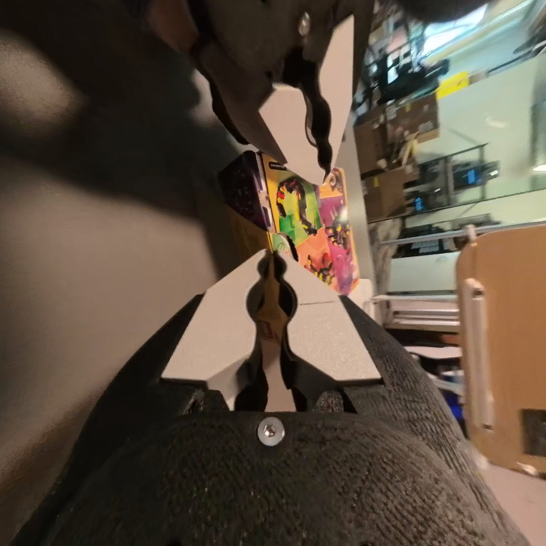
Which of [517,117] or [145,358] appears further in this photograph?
[517,117]

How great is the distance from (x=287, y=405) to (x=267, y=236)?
170mm

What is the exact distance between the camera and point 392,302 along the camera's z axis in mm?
4083

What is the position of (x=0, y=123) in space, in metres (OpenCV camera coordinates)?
(-0.105, -0.057, 0.088)

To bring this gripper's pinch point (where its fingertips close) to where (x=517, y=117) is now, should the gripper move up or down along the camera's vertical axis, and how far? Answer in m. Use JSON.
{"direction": "up", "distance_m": 2.946}

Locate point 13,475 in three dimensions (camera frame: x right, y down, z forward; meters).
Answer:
(-0.096, 0.075, 0.084)

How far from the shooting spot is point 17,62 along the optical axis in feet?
0.30

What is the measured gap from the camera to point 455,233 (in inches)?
124.50

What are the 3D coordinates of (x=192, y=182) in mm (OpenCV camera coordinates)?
(-54, -61, 154)

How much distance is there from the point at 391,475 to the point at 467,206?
610.6cm

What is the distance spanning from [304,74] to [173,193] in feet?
0.33

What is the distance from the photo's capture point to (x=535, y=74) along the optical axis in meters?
4.09

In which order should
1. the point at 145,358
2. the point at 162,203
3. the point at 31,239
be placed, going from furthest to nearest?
the point at 162,203 > the point at 31,239 > the point at 145,358

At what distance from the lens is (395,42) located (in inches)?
155.80

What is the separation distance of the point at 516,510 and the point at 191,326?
25.560 feet

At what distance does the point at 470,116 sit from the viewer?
15.453 ft

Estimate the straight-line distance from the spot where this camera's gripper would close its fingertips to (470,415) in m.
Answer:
0.41

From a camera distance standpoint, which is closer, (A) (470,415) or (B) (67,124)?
(B) (67,124)

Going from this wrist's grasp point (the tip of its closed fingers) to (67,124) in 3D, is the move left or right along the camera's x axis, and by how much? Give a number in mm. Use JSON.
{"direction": "left", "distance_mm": 93}

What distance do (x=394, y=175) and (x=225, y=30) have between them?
2.79 metres

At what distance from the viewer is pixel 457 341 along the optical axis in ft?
6.69

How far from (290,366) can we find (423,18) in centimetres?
8.8

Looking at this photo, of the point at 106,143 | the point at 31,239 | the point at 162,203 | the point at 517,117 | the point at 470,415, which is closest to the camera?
the point at 31,239

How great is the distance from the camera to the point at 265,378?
201mm

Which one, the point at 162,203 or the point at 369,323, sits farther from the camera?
the point at 162,203

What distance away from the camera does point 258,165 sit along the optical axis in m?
0.15

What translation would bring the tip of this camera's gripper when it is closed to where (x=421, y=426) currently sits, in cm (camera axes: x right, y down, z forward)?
(3.5, 5.0, -9.9)
